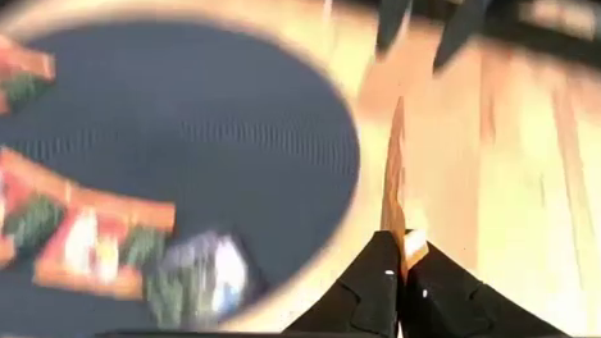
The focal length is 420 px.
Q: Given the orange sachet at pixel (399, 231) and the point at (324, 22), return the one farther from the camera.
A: point at (324, 22)
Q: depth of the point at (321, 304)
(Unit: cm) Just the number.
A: 6.6
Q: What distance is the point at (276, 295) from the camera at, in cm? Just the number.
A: 31.5
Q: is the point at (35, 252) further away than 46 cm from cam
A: No.
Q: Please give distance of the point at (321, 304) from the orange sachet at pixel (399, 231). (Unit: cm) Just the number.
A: 3.9
